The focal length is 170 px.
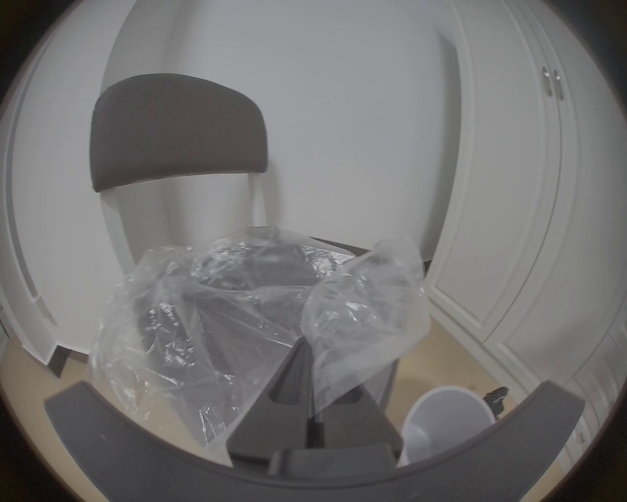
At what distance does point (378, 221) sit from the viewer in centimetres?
75.7

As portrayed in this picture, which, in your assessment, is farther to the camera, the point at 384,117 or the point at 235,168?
the point at 384,117

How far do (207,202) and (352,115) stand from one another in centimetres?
58.6

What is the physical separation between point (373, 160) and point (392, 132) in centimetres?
15.7

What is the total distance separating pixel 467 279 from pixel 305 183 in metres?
0.74

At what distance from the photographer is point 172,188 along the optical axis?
1.359 feet

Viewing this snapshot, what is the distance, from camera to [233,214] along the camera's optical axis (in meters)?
0.53

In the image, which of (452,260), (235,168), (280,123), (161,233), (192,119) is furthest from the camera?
(452,260)

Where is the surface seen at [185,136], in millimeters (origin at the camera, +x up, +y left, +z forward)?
(202, 225, 217)

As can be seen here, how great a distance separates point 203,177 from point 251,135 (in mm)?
223

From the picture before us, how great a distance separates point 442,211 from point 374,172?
1.983 feet

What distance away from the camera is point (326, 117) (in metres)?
0.48

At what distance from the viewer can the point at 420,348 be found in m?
0.57

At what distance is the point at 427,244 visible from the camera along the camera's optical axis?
0.96m

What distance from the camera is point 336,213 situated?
67.0 cm

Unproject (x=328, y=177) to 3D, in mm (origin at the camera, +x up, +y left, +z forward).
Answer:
(269, -53, 590)

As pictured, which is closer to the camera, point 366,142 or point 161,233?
point 161,233

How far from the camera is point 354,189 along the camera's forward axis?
2.116ft

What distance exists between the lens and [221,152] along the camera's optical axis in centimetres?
28.9

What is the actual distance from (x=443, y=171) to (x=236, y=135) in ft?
3.30

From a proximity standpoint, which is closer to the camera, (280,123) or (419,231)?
(280,123)

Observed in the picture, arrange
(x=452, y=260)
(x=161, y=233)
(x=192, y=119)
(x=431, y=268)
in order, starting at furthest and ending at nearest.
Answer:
(x=431, y=268) → (x=452, y=260) → (x=161, y=233) → (x=192, y=119)

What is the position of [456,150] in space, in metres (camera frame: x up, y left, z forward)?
(0.575, -0.808, 0.688)
